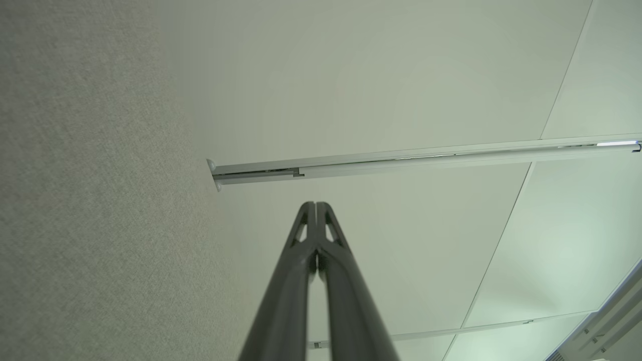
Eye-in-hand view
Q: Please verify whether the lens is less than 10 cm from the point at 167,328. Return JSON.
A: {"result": false}
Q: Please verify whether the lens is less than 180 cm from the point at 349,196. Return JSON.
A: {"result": true}
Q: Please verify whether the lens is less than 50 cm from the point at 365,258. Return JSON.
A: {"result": false}
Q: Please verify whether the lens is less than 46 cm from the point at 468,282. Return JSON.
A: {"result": false}
